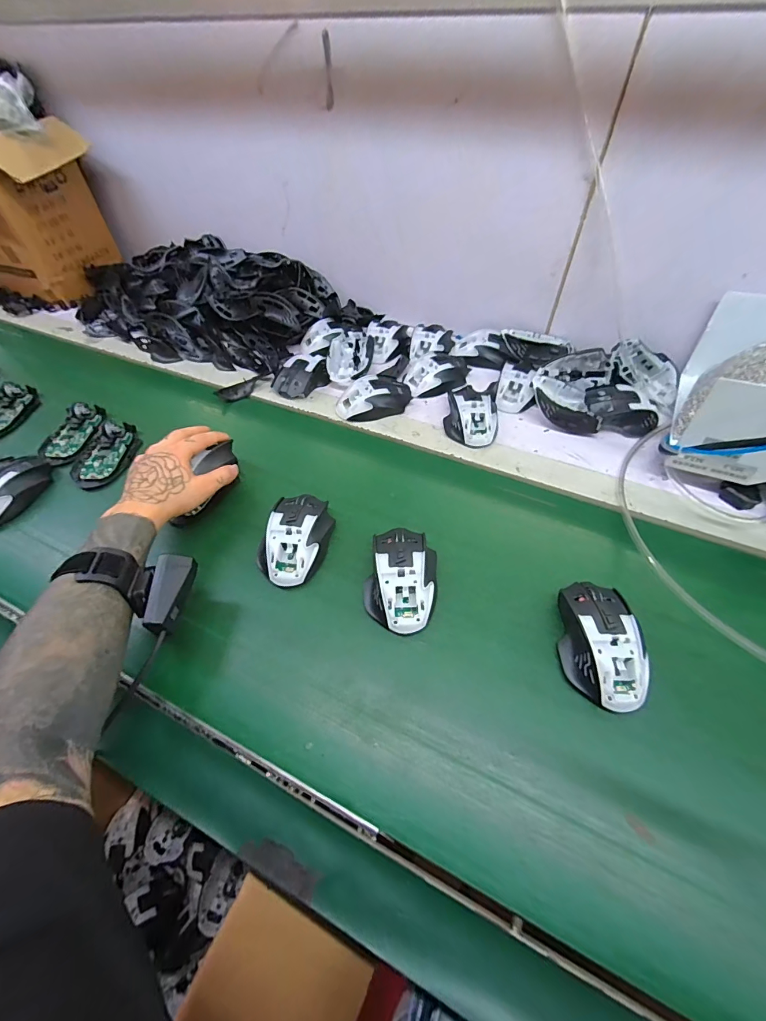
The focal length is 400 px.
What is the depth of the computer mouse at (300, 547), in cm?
45.9
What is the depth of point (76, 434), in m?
0.58
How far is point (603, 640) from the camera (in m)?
0.36
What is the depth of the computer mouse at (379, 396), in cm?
60.3
